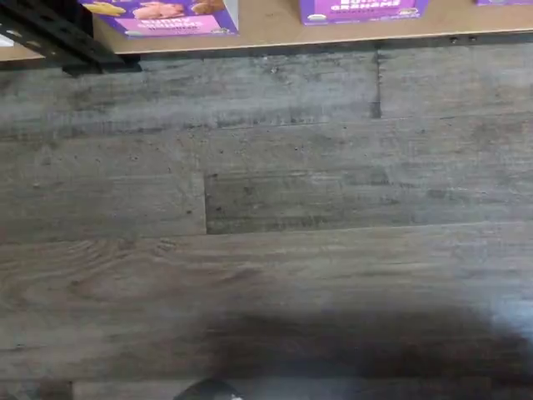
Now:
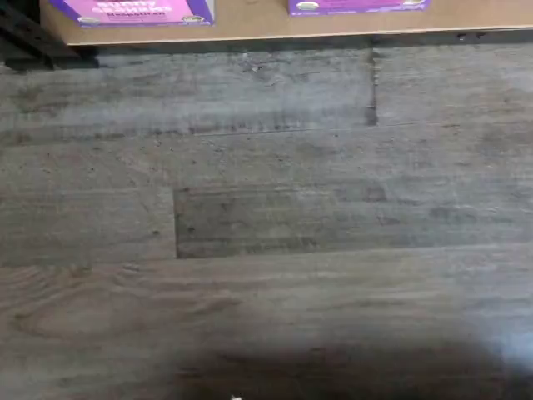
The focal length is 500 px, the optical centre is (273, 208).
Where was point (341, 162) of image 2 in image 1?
[349, 150]
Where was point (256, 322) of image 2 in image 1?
[274, 289]
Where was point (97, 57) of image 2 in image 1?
[139, 63]
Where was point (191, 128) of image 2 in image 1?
[219, 123]
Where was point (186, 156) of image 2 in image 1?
[214, 146]
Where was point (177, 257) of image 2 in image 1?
[207, 232]
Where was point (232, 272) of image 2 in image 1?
[254, 246]
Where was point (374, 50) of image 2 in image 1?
[378, 52]
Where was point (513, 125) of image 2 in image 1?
[502, 117]
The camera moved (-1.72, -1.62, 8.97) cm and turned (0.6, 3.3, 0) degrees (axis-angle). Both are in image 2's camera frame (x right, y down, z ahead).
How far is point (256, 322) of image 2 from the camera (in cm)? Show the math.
Match in image 1: (274, 289)
Lens distortion: small
With the camera's turn undone = (274, 289) rotated by (-0.6, -3.3, 0) degrees = (245, 295)
Disparity in y = 295 − 322 = -27 px
Pixels from centre = 295 − 208 = 87 px
Depth = (focal length × move down − pixels from centre × move ahead) / disparity = (500 × (-1.62) − 87 × 8.97) / (-27) = (-810 − 780.39) / (-27) = -1590.39 / (-27) = 58.9 cm
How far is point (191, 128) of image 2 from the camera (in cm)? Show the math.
Match in image 1: (219, 123)
Lens distortion: small
With the camera's turn undone = (219, 123) rotated by (-0.6, -3.3, 0) degrees = (190, 128)
Disparity in x = 190 − 191 = -1 px, too small to triangulate
Estimated depth ≈ 58.8 cm
